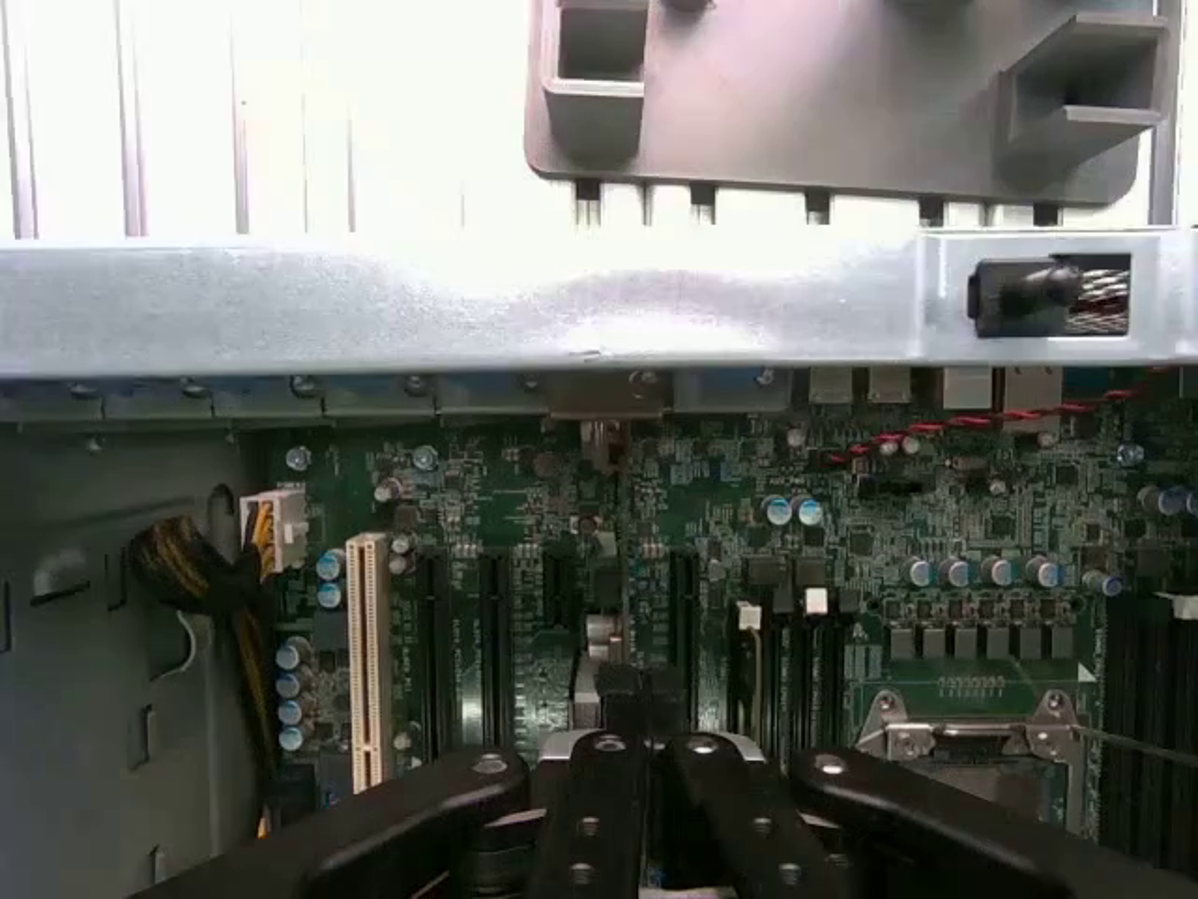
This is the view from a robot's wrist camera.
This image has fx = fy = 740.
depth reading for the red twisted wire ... 188 mm
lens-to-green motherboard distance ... 240 mm
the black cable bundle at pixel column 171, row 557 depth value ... 175 mm
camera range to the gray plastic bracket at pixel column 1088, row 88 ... 225 mm
